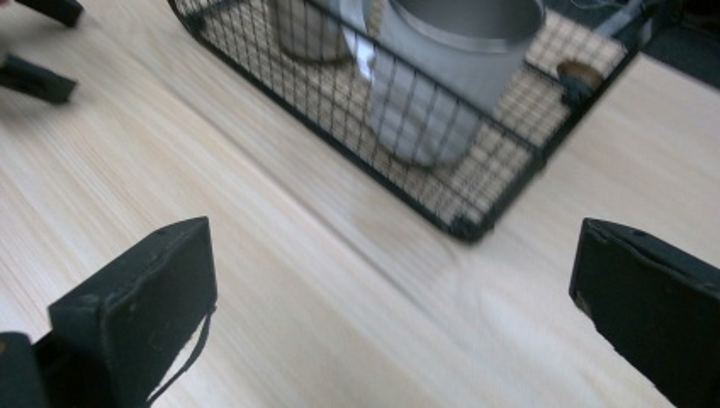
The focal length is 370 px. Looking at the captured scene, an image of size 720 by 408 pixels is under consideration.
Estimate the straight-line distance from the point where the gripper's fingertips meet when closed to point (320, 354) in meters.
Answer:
0.121

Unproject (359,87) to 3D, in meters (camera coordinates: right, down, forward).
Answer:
(0.000, -0.098, 0.311)

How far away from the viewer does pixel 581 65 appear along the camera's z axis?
1.196 feet

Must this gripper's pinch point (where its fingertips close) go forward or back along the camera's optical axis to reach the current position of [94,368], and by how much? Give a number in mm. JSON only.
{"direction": "back", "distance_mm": 60}

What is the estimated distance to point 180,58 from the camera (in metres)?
0.314

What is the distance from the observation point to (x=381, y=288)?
0.734 ft

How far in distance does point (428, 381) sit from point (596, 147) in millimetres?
241

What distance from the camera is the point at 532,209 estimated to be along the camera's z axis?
26.6 centimetres

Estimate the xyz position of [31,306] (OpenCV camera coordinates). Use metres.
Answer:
(-0.179, 0.056, 0.200)

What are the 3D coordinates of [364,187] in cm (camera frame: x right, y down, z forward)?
(0.3, -1.1, 26.1)

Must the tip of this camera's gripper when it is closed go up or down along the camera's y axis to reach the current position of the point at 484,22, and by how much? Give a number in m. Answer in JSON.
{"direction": "up", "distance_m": 0.100}

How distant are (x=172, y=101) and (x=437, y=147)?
207mm

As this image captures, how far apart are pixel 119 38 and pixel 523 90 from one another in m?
0.361

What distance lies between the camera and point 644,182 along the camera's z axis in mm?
290

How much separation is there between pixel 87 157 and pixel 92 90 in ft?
0.221

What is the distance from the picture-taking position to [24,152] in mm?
252

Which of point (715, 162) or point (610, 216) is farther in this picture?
point (715, 162)

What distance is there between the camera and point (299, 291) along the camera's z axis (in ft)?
0.715

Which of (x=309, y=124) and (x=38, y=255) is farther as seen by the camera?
(x=309, y=124)

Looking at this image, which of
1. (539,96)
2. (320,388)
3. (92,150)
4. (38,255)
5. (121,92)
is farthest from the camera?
(539,96)

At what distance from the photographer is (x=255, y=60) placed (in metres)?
0.318

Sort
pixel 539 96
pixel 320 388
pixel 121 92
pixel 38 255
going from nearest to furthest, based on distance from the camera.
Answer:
1. pixel 320 388
2. pixel 38 255
3. pixel 121 92
4. pixel 539 96

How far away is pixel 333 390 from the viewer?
193mm

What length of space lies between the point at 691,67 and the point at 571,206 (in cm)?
182.0

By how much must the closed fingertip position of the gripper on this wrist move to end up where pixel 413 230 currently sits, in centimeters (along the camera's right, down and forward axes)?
(2.7, 1.1, 13.5)

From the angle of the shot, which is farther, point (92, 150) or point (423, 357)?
point (92, 150)

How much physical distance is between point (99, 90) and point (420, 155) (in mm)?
254
